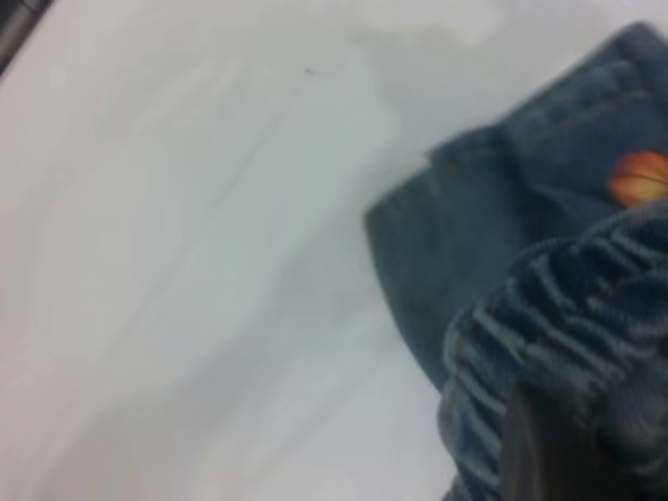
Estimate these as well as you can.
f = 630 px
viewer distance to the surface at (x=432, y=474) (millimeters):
329
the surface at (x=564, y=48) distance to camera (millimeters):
353
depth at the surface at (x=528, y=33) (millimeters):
368
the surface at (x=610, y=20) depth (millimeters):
345
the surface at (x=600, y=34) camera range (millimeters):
344
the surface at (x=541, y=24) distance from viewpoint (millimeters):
366
